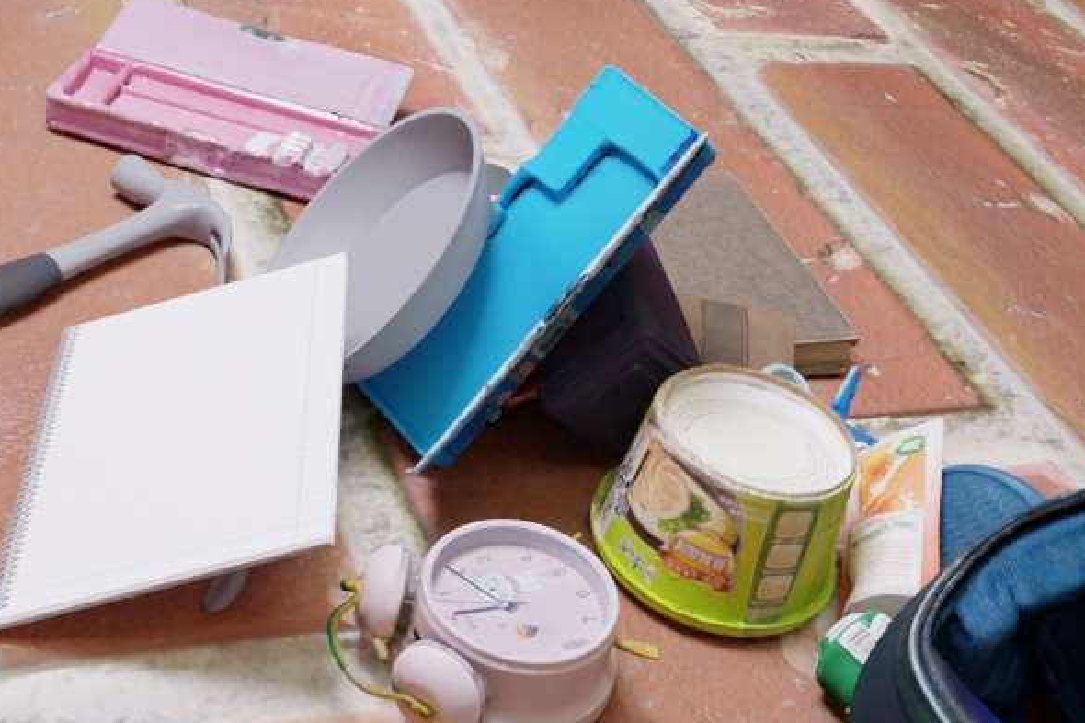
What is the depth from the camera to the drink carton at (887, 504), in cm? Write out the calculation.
Opposite edges: (904, 429), (888, 615)
Physical span across the view ≈ 10.6 cm
Span in pixels = √((904 − 888)² + (615 − 429)²) = 187 px
Focal length ≈ 1690 px
Distance = focal length × physical span ÷ span in pixels = 1690 × 10.6 ÷ 187 = 95.8 cm
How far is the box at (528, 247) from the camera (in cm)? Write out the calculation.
Opposite edges: (662, 102), (391, 425)
Physical span across the view ≈ 23.9 cm
Span in pixels = √((662 − 391)² + (425 − 102)²) = 422 px
Distance = focal length × physical span ÷ span in pixels = 1690 × 23.9 ÷ 422 = 95.7 cm
